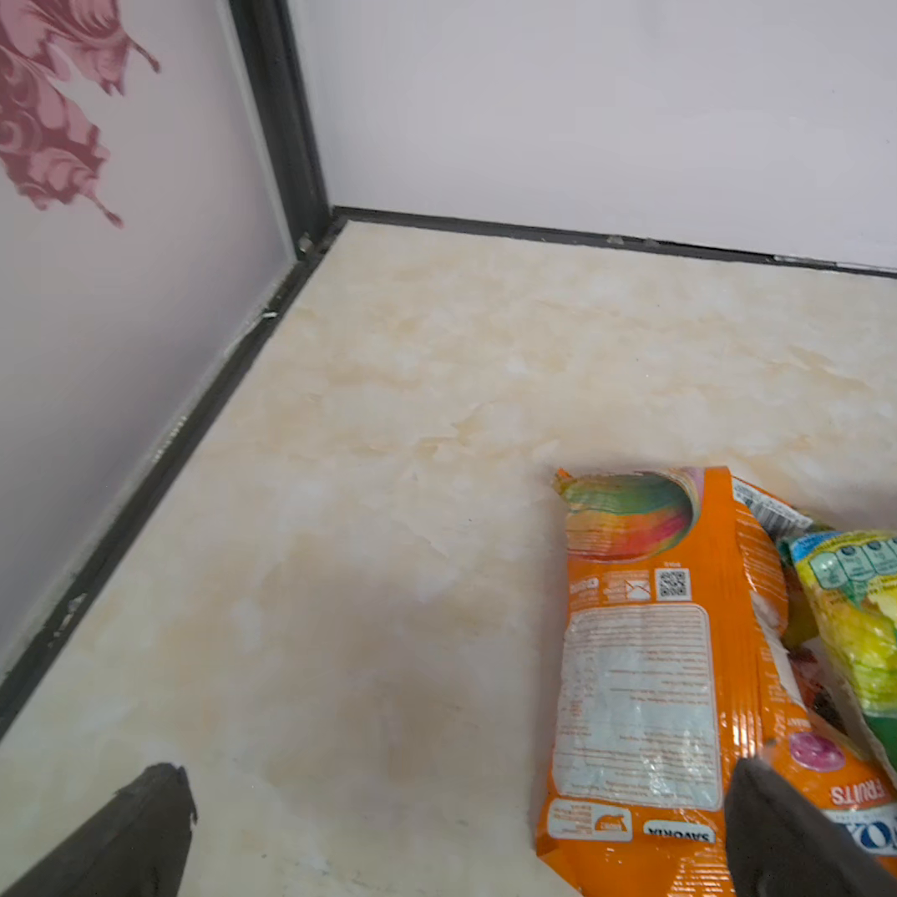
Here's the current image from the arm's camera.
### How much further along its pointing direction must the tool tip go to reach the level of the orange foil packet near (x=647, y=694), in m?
Looks like 0.080 m.

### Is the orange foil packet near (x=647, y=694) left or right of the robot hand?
Looks like right.

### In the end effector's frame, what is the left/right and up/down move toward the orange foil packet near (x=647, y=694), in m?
It's 0.071 m to the right and 0.063 m down.

